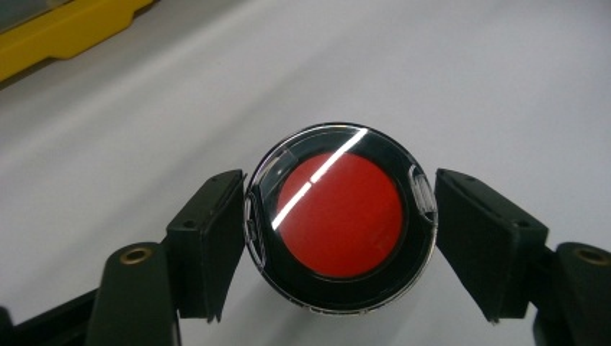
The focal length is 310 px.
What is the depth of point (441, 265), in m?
0.150
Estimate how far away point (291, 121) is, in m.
0.191
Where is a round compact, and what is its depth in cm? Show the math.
Position in the image: (340, 227)
Edges: (245, 218), (435, 218)
Apparent size = 435 - 245 = 190 px
True size: about 5.2 cm
Distance = focal length * true size / apparent size = 310 * 5.2 / 190 = 8.5 cm
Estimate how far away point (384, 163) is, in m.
0.089
